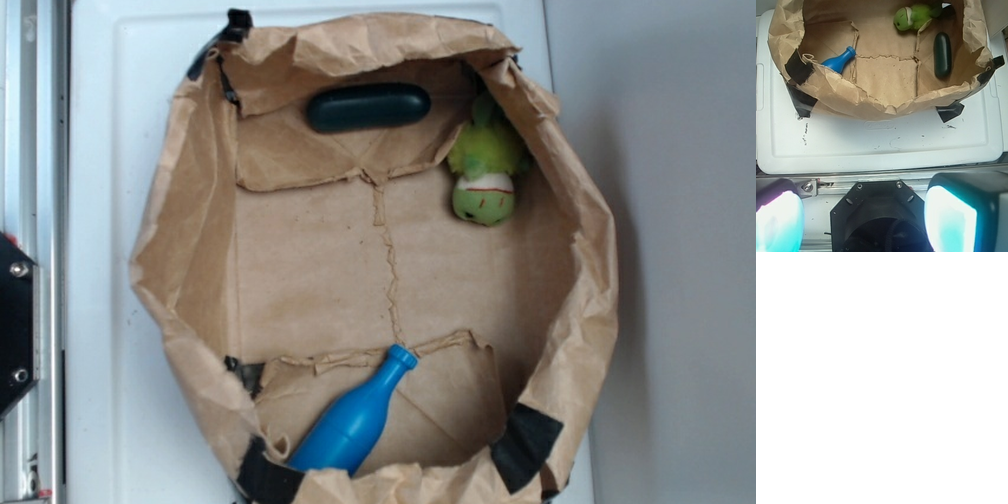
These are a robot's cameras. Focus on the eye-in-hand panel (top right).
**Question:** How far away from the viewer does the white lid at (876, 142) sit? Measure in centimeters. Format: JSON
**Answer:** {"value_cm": 28.1}

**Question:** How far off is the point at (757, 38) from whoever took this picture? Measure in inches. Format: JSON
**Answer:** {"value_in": 11.0}

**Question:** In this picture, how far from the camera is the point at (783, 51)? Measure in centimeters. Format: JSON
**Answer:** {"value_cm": 16.4}

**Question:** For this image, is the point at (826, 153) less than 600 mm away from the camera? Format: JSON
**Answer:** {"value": true}

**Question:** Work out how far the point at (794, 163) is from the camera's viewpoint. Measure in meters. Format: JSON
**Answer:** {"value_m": 0.264}

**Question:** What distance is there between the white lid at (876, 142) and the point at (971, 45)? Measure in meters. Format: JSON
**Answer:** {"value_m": 0.179}

